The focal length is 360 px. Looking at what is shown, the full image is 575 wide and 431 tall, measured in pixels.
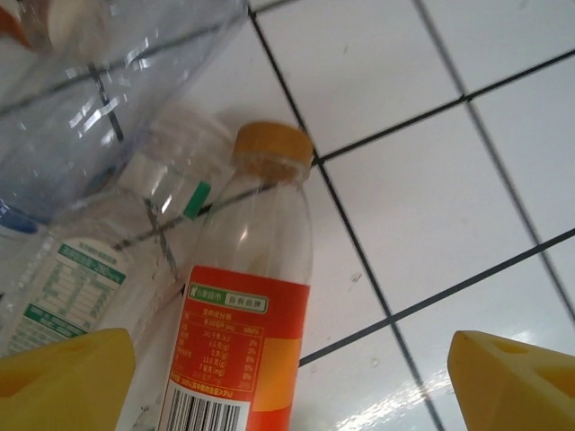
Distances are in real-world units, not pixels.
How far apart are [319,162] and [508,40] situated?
143 millimetres

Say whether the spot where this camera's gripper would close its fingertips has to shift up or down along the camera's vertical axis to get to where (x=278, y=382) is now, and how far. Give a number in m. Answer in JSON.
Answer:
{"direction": "down", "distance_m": 0.033}

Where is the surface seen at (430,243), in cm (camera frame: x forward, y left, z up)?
(20.6, -8.4, -1.5)

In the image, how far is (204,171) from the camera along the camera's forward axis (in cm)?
20.3

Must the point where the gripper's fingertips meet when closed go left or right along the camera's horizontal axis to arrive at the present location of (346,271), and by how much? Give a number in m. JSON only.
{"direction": "right", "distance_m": 0.033}

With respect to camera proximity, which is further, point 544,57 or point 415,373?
point 544,57

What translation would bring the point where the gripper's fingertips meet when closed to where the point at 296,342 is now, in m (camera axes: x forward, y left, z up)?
(0.057, -0.003, -0.019)

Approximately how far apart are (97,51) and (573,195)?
0.977 ft

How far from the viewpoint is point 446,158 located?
211 mm

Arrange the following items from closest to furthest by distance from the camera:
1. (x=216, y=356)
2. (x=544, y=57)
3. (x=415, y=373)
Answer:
(x=216, y=356), (x=415, y=373), (x=544, y=57)

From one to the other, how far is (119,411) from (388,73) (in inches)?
8.41

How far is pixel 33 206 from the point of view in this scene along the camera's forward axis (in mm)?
192

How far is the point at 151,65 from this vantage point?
209mm

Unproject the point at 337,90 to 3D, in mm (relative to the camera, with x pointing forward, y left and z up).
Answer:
(213, -31, 76)

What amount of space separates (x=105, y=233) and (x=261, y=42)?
0.144 metres

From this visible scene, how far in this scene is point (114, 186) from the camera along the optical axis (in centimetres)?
19.9

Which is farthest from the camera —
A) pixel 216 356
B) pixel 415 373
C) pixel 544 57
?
pixel 544 57

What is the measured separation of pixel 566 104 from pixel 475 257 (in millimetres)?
113

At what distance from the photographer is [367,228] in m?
0.206

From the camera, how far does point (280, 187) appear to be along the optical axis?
0.177 m

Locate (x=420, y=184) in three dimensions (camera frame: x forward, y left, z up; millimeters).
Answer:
(209, -80, 19)

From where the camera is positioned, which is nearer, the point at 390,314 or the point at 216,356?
the point at 216,356

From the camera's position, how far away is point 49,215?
19.4cm

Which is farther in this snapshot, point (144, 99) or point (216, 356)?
point (144, 99)

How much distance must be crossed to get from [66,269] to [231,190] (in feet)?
0.262

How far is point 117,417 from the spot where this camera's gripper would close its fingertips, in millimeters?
46

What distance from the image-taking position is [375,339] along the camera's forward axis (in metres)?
0.200
